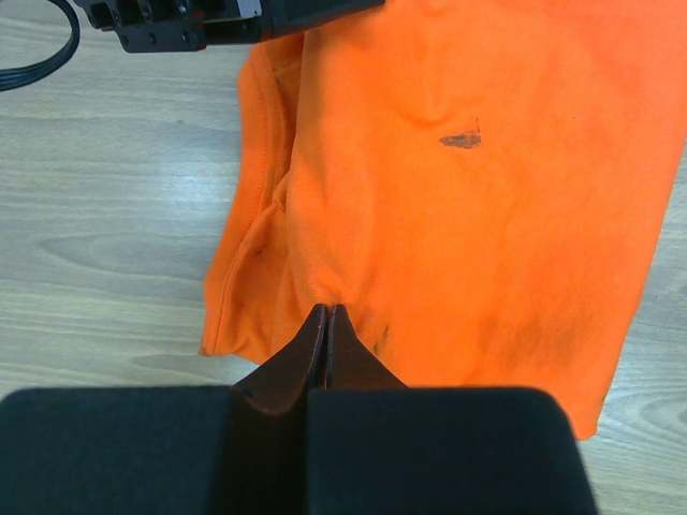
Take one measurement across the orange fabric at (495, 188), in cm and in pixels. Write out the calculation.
Physical size: about 21.8 cm
Edge pixels: (244, 132), (659, 225)
Size in pixels = sqrt((659 - 244)^2 + (225 - 132)^2) = 425 px
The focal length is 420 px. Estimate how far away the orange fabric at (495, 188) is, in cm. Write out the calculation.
Depth = focal length * physical size / size in pixels = 420 * 21.8 / 425 = 21.5 cm
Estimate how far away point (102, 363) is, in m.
0.264
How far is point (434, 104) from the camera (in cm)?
21.1
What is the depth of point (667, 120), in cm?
19.7
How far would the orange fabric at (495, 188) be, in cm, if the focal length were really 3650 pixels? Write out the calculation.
Depth = focal length * physical size / size in pixels = 3650 * 21.8 / 425 = 187.2 cm
